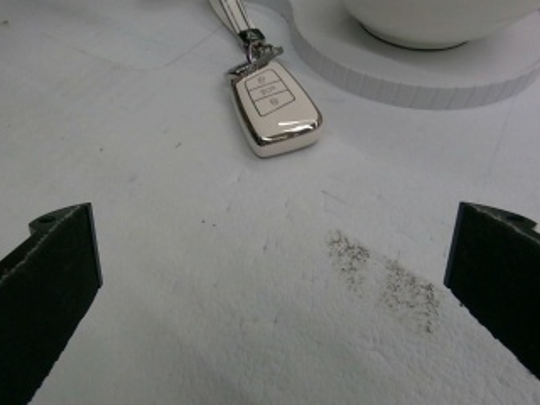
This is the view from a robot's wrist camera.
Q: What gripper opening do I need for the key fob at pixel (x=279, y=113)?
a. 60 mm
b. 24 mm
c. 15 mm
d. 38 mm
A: d
